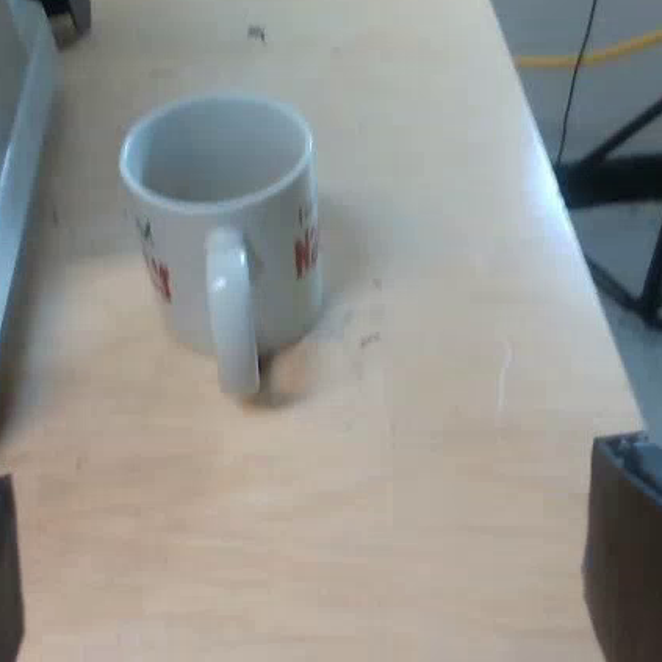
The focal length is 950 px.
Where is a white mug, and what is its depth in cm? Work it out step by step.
Position in the image: (216, 166)
Edge pixels: (143, 250), (316, 239)
Apparent span = √((316 − 143)² + (250 − 239)²) = 173 px
Real span ≈ 7.5 cm
Depth = focal length × real span / apparent span = 950 × 7.5 / 173 = 41.2 cm
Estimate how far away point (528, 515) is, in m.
0.373
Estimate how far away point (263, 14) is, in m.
0.658
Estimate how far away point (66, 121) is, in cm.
58.8
